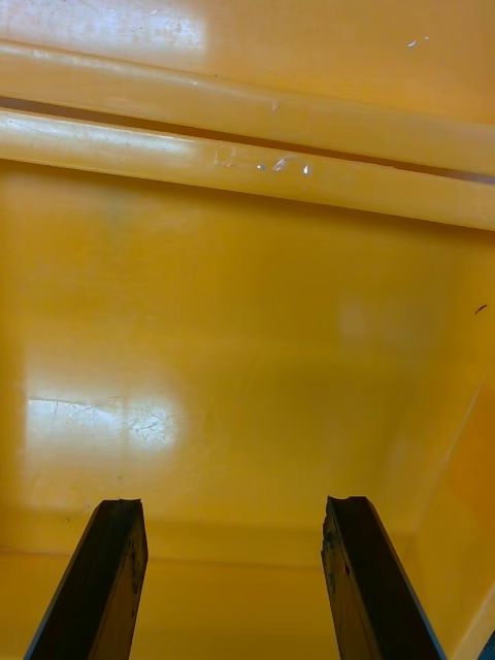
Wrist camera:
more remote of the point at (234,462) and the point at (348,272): point at (234,462)
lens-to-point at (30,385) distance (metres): 0.23
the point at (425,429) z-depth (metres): 0.26
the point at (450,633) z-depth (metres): 0.26
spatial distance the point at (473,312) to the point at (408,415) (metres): 0.07
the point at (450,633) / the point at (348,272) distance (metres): 0.24
